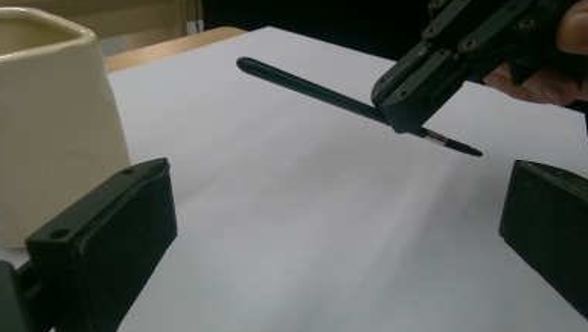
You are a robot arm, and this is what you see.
does the camera sit more than 0.3 meters from the surface at (284, 238) Answer: no
What is the depth value of the surface at (341, 87), in m? A rough figure will do. Answer in a sentence. Answer: From the lens, the surface at (341, 87) is about 0.41 meters away.
Let me know the depth of the surface at (480, 276). Report lengths in m. A rough figure will do. Answer in a sentence. Answer: The z-distance from the camera to the surface at (480, 276) is 0.20 meters.
Estimate depth: the surface at (439, 64). Report lengths in m. A rough figure will do. Answer in a sentence. Answer: The camera sees the surface at (439, 64) at a depth of 0.15 meters.
Checking: how far is the surface at (533, 235) from my camera right now, in m? A rough figure will do. Answer in a sentence. Answer: The surface at (533, 235) has a depth from the camera of 0.08 meters.
Compute the depth of the surface at (576, 121) in camera coordinates. Report lengths in m. A rough figure will do. Answer in a sentence. Answer: Seen from the camera, the surface at (576, 121) lies at a depth of 0.39 meters.
Tell me the distance from the viewpoint to the surface at (204, 325). Report lengths in m. A rough figure will do. Answer in a sentence. Answer: The surface at (204, 325) has a depth from the camera of 0.17 meters.
how far apart the surface at (284, 238) and the surface at (341, 87)
Report lengths in m. A rough figure will do. Answer in a sentence. Answer: Going straight from the surface at (284, 238) to the surface at (341, 87) covers 0.25 meters.
